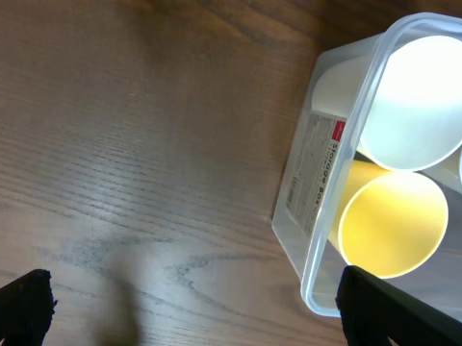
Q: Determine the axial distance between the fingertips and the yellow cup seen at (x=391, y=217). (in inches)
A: Approx. 4.9 in.
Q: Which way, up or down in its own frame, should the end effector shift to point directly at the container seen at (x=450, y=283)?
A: It's down in the gripper's frame.
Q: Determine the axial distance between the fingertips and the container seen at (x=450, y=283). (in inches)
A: Approx. 7.0 in.
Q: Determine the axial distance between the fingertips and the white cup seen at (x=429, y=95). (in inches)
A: Approx. 4.6 in.
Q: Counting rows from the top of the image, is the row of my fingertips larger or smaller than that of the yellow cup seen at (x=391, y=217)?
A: The row number is larger for the fingertips.
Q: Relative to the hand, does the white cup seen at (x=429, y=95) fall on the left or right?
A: The answer is right.
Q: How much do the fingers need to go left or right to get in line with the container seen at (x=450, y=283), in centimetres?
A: Around 28.4 cm right.
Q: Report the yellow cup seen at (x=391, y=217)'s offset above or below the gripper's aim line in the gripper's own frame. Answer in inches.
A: It's 2.4 in down.
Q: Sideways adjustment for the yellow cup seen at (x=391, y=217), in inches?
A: About 6.0 in right, I think.
